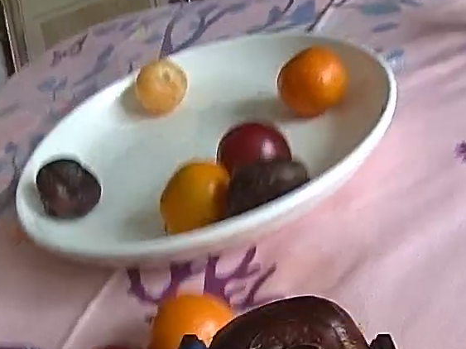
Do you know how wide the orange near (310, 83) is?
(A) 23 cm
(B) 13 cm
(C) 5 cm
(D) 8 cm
(C) 5 cm
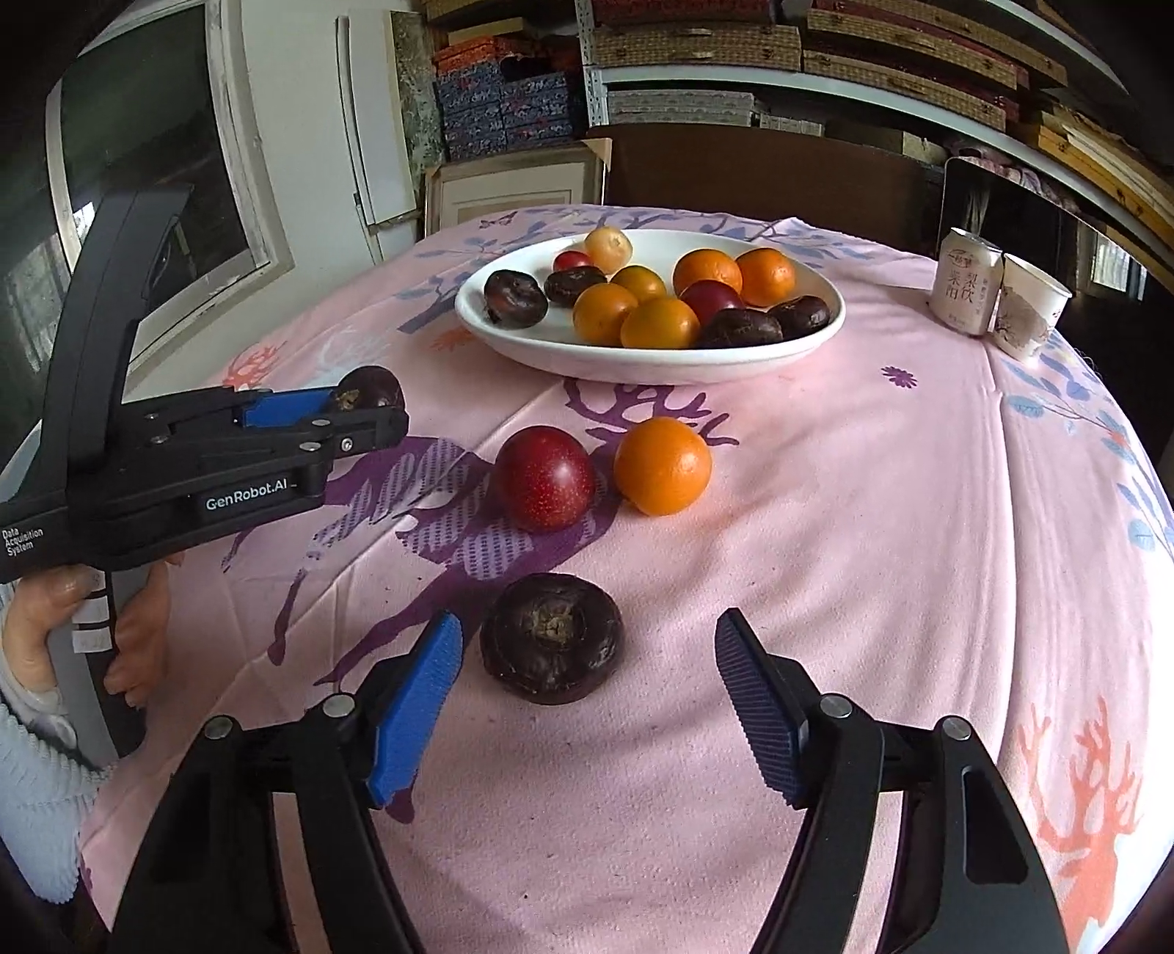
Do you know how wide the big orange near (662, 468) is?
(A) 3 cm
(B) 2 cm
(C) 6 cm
(A) 3 cm
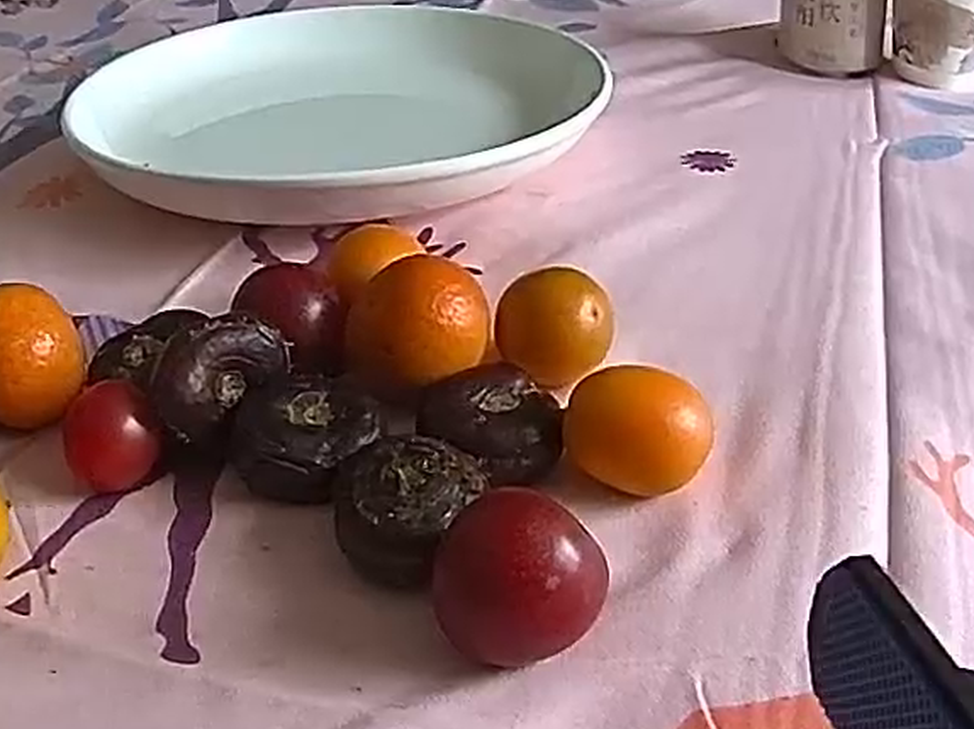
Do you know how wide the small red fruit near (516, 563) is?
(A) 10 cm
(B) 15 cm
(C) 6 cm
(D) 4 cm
(D) 4 cm
